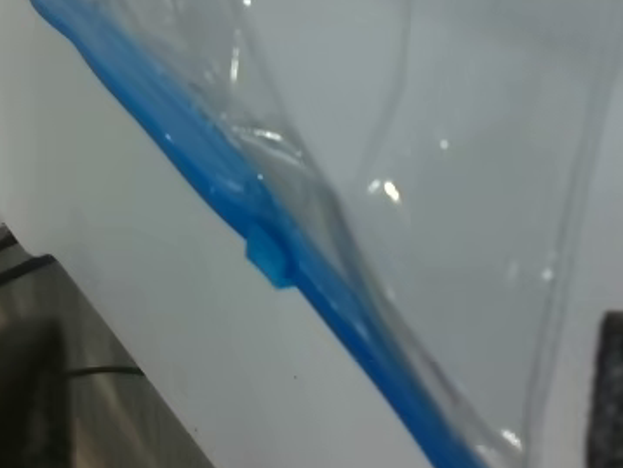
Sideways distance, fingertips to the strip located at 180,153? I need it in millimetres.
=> 36 to the left
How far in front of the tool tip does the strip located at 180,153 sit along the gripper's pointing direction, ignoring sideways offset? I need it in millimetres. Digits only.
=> 213
